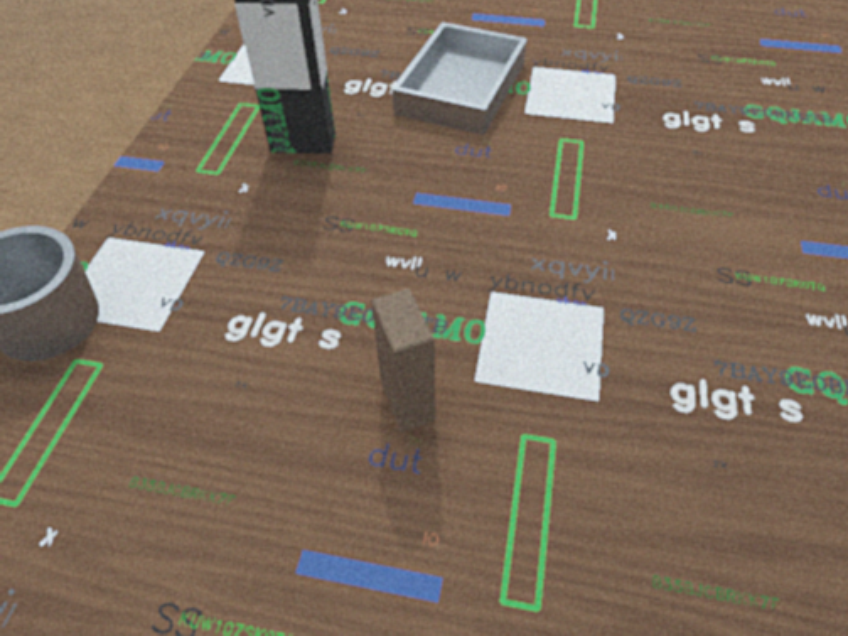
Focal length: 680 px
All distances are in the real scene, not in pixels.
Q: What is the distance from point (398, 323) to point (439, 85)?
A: Approx. 25.9 centimetres.
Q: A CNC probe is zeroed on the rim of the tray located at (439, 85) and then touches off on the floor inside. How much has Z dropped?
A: Approx. 1.6 centimetres.
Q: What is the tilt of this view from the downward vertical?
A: Approx. 39°.
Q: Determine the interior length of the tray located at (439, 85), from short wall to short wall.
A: Approx. 8.3 centimetres.
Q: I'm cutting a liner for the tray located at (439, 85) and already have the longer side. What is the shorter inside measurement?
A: Approx. 5.6 centimetres.
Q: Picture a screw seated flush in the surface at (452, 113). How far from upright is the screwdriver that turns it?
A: Approx. 90°.
